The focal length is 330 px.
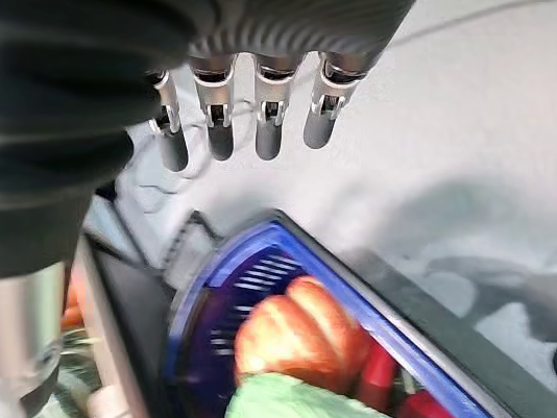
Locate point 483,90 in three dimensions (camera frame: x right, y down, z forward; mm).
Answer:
(375, -218, 684)

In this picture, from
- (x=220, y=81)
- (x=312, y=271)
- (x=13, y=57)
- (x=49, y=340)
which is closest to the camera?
(x=13, y=57)

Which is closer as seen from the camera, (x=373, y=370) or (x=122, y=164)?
(x=122, y=164)

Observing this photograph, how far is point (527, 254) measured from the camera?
56.9cm

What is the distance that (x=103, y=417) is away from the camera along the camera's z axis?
0.36 metres

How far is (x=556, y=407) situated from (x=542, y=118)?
0.45m

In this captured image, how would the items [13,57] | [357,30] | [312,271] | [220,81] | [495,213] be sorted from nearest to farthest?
[13,57] → [357,30] → [220,81] → [312,271] → [495,213]

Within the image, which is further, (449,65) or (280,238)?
(449,65)

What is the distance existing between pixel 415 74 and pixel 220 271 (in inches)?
23.91

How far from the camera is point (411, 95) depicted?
768 millimetres

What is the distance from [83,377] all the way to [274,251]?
0.30m

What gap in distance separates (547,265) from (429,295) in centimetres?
17.2

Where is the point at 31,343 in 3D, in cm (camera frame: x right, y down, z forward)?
(-4.7, 2.5, 5.7)

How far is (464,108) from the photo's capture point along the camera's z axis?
2.270 feet

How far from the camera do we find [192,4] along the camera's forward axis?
0.183ft

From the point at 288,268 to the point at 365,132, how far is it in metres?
0.45

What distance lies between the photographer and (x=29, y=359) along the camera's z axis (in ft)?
0.19

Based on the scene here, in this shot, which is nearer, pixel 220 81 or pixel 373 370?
pixel 220 81

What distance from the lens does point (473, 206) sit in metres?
0.63

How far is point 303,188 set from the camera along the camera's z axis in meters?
0.87

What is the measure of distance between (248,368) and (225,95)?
0.39 m

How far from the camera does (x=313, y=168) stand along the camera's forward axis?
868 millimetres

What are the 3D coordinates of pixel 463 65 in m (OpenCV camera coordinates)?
(0.358, -0.279, 0.722)
